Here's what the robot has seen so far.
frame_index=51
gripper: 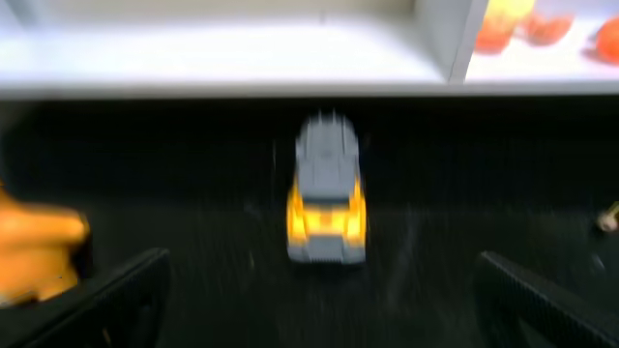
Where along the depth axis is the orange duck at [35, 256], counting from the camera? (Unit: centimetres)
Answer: Somewhere near 19.6 cm.
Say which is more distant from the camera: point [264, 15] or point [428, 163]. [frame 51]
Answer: The more distant is point [264, 15].
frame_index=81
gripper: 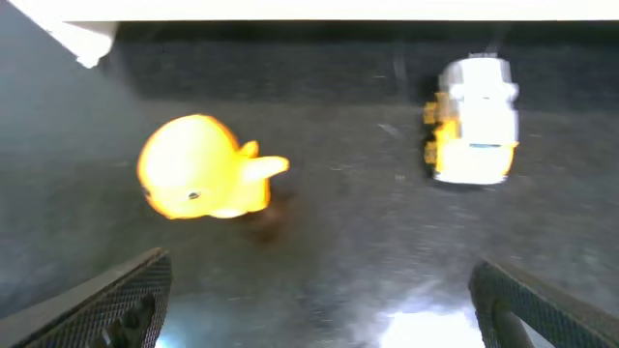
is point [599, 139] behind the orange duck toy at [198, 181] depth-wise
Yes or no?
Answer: yes
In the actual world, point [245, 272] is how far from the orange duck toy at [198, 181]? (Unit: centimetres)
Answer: I'd say 13.5 cm.
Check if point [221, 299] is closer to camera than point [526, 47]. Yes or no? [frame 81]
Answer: yes
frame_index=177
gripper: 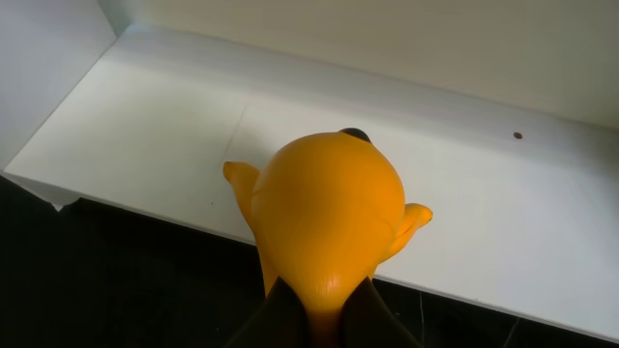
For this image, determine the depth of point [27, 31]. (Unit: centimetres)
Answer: Roughly 24.2 cm.
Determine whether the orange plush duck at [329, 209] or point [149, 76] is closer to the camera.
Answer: That's the orange plush duck at [329, 209].
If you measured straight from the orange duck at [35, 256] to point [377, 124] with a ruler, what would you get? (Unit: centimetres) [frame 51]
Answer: 33.9 cm or so.
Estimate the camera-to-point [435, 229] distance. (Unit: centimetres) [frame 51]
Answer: I'd say 26.5 cm.
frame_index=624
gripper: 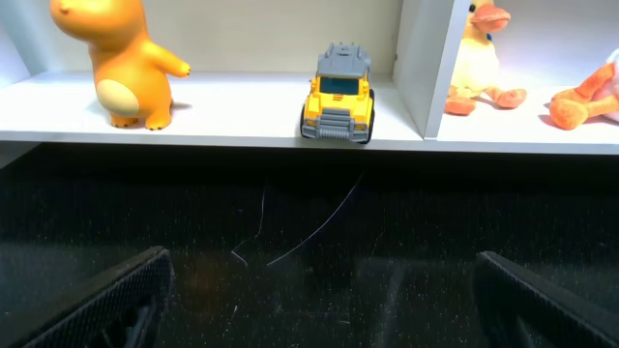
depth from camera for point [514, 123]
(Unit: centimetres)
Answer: Point [514, 123] sits about 32.3 cm away.
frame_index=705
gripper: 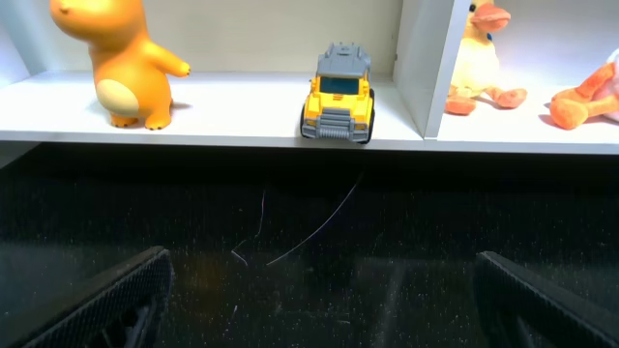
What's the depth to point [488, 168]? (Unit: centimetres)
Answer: Roughly 41.9 cm from the viewpoint.
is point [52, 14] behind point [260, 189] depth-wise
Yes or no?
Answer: no
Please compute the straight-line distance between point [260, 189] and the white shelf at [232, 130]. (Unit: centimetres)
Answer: It comes to 9.9 cm.
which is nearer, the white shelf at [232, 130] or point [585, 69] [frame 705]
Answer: Should be the white shelf at [232, 130].
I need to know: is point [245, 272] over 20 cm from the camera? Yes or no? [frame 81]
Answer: yes
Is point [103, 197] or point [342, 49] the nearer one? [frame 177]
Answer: Point [103, 197], I think.
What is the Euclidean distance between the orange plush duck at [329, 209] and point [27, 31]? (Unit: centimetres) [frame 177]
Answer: About 29.7 cm.
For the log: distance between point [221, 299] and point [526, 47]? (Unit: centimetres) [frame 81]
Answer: Close to 41.4 cm.
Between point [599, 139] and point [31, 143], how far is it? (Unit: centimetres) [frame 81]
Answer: Just about 62.0 cm.
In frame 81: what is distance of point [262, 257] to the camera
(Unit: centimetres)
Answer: 30.1 cm, roughly.
